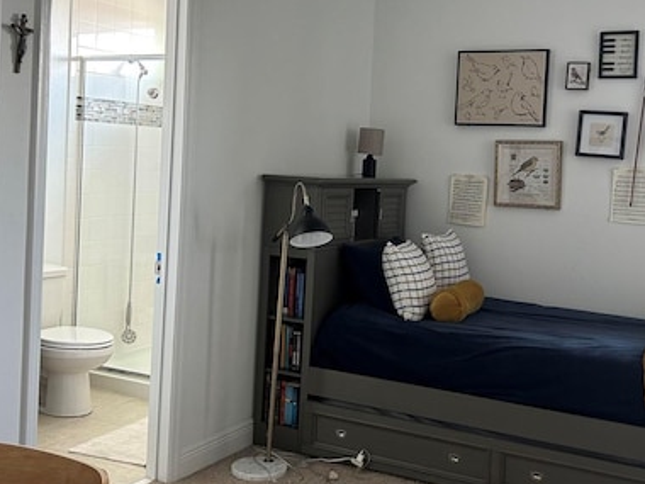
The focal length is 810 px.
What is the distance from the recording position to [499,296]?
14.6 ft

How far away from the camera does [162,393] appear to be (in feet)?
11.5

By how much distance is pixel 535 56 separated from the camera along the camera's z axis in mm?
4249

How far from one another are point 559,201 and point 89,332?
257cm

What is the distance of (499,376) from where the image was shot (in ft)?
11.0

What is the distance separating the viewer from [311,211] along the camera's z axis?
3.36 metres

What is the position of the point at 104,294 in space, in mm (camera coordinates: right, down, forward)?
(-1267, 301, 4876)

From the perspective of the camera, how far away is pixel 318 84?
166 inches

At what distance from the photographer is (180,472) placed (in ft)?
11.7

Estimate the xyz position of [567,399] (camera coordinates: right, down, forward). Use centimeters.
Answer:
(97, 62, 321)

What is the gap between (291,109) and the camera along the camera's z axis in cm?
401

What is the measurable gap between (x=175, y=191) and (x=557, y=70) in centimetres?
214

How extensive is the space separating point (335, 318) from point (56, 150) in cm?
198

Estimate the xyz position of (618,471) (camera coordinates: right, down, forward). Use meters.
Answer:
(1.14, 0.88, 3.14)

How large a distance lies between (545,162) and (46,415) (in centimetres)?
290

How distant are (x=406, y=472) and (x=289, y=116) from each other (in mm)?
1752

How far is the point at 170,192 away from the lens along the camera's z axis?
133 inches

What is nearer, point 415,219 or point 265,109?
point 265,109

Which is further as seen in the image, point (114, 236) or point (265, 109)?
point (114, 236)

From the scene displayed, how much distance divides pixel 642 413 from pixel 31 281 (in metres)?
2.24

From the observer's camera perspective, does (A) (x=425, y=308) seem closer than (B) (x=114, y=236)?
Yes
